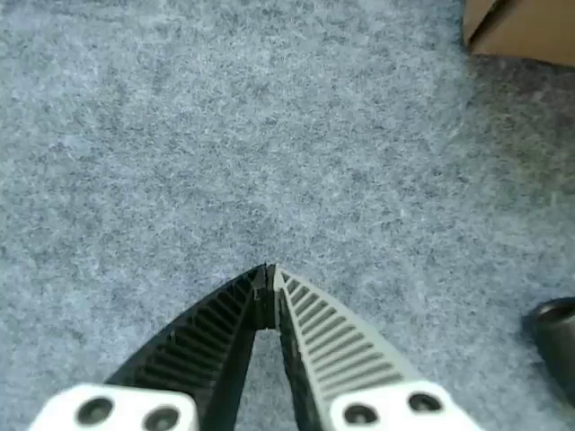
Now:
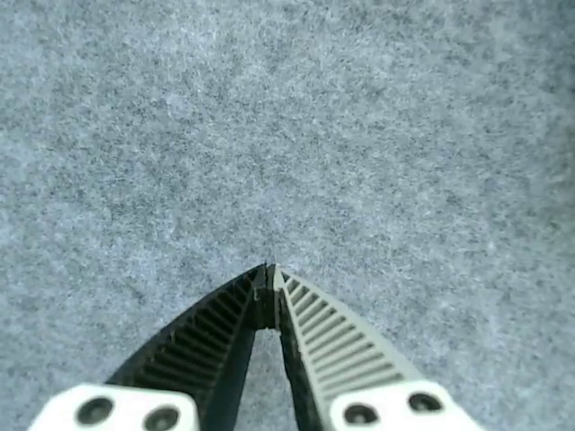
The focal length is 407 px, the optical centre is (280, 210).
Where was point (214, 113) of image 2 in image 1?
[112, 145]
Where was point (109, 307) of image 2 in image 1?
[52, 352]
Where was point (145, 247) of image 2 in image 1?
[74, 287]
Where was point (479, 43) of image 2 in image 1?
[351, 18]
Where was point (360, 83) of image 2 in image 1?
[245, 84]
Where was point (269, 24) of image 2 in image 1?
[147, 48]
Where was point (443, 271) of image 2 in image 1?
[363, 248]
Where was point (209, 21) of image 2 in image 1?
[89, 58]
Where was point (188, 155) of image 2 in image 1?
[96, 191]
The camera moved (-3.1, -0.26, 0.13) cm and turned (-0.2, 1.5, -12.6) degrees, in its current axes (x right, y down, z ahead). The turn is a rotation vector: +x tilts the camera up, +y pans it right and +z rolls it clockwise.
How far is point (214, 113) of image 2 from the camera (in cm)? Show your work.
In image 1: (112, 145)
Lens distortion: small
Without the rotation = (112, 145) rotated by (0.2, -1.5, 12.6) degrees = (118, 106)
Disparity in x = 118 - 214 = -96 px
Pixels from centre = 118 - 280 = -162 px
Depth = (focal length * move right - pixels from centre * move ahead) / disparity = (407 * (-3.1) - (-162) * 0.13) / (-96) = (-1261.7 - (-21.06)) / (-96) = -1240.64 / (-96) = 12.9 cm
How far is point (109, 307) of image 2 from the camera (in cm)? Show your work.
In image 1: (52, 352)
Lens distortion: small
Without the rotation = (52, 352) rotated by (0.2, -1.5, 12.6) degrees = (12, 298)
Disparity in x = 12 - 109 = -97 px
Pixels from centre = 12 - 280 = -268 px
Depth = (focal length * move right - pixels from centre * move ahead) / disparity = (407 * (-3.1) - (-268) * 0.13) / (-97) = (-1261.7 - (-34.84)) / (-97) = -1226.86 / (-97) = 12.6 cm
